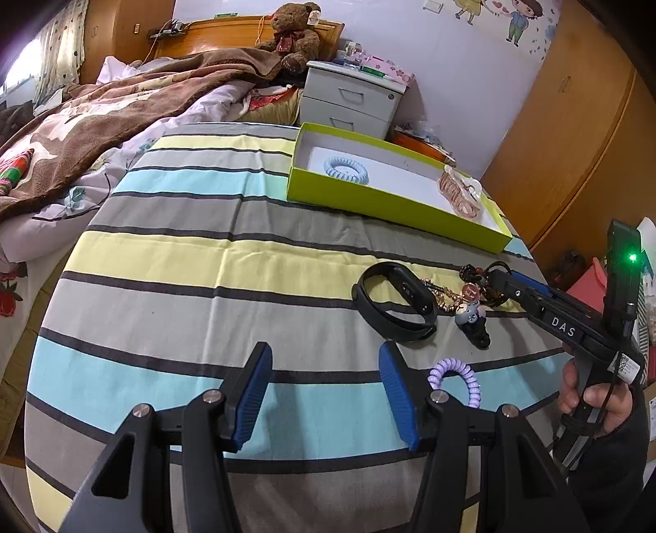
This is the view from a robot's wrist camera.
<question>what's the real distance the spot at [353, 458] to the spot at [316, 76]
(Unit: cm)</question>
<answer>112.3 cm</answer>
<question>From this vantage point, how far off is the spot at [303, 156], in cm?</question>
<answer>28.4 cm</answer>
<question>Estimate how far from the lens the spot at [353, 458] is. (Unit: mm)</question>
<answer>113 mm</answer>
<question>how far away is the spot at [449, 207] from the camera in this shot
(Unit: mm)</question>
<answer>306 mm</answer>
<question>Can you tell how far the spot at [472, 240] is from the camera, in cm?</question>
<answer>25.7 cm</answer>
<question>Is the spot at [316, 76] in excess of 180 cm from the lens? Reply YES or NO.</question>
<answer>NO</answer>
